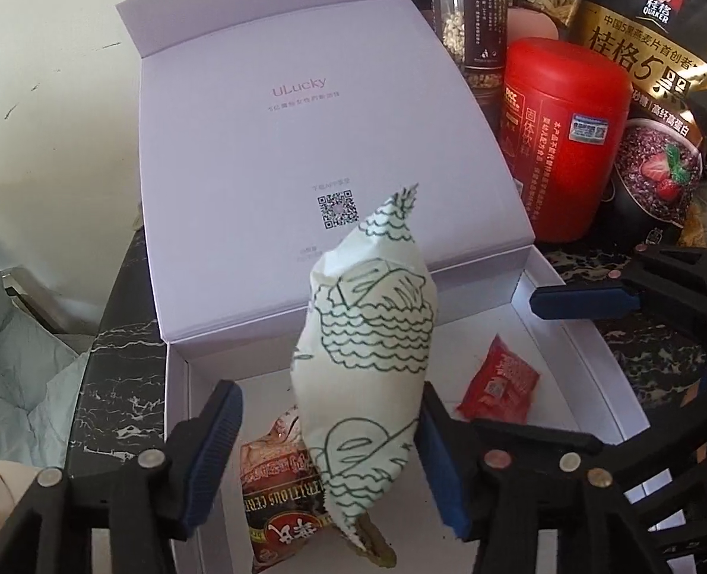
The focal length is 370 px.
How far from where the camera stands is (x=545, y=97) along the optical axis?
194mm

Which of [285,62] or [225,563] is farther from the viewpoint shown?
[285,62]

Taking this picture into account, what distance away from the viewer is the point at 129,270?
31.4 cm

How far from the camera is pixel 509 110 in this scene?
0.763ft

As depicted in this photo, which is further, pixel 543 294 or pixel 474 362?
pixel 474 362

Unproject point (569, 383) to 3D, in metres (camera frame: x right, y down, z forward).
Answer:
(0.132, 0.058, 0.188)

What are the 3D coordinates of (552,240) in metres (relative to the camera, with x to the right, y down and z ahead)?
(0.169, -0.039, 0.274)

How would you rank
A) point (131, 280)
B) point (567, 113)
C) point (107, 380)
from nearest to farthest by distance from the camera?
point (567, 113)
point (107, 380)
point (131, 280)

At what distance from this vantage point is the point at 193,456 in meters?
0.075

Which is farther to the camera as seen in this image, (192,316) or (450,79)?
(450,79)

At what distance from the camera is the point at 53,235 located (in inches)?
18.74

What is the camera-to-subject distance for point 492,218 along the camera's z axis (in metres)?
0.202

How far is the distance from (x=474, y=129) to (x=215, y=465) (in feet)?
0.741

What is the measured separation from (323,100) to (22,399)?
0.719 metres

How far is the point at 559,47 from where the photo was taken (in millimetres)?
195

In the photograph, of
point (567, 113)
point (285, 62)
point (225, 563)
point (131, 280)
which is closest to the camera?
point (225, 563)

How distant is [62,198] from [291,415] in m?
0.542

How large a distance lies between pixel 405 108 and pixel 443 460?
7.89 inches

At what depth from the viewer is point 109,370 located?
241 millimetres

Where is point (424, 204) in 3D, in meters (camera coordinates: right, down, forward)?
(0.040, -0.046, 0.199)

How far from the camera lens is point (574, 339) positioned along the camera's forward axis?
0.179 metres

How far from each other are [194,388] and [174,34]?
0.260 m

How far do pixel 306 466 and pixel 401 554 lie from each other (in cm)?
7.9
